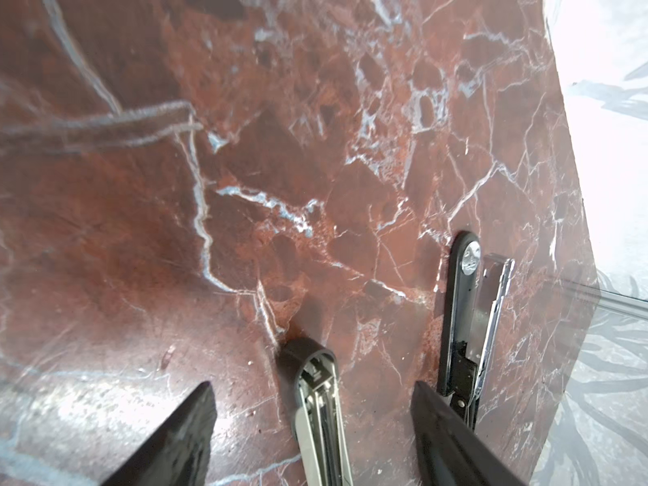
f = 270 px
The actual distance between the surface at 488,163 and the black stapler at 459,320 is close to 13.7 cm.
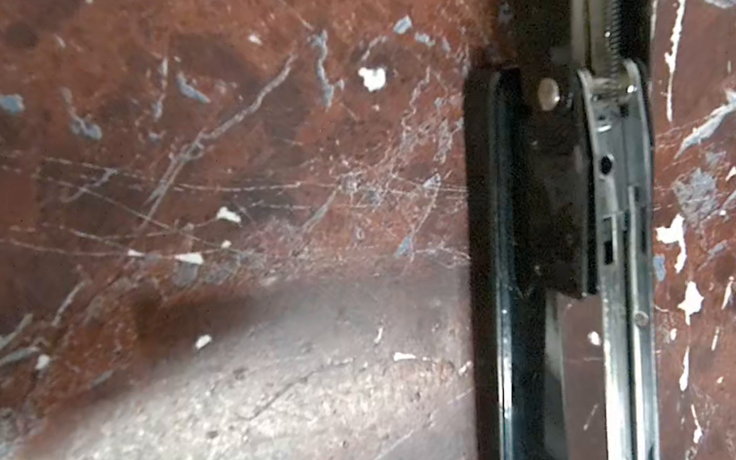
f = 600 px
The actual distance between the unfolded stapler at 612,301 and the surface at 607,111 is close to 3.9 cm.
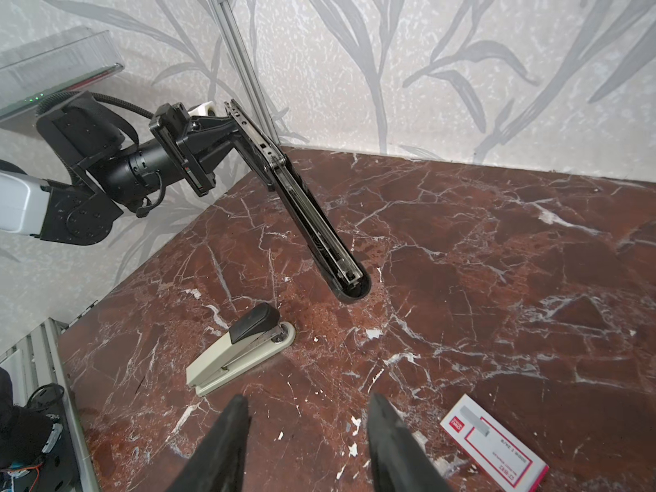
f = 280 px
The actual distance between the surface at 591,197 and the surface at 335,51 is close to 50.8 cm.
